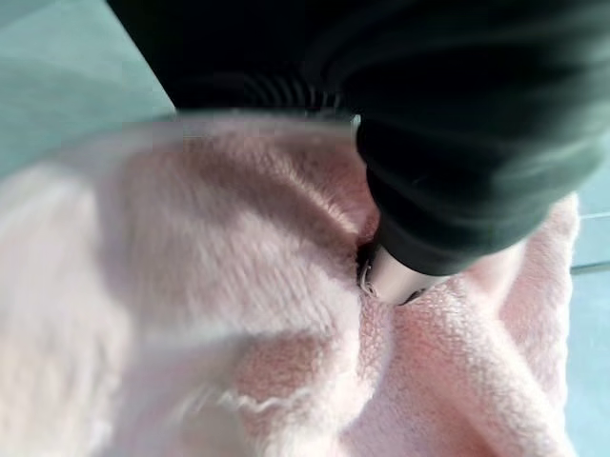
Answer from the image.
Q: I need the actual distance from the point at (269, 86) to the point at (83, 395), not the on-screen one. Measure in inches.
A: 5.2 inches.
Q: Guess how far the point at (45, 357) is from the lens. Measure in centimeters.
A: 11.3 centimeters.
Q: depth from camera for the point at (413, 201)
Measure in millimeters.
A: 60 millimeters.
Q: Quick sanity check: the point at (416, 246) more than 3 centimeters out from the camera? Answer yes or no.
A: Yes.
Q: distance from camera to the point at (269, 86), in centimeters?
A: 7.5 centimeters.
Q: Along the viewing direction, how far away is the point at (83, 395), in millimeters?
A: 115 millimeters.
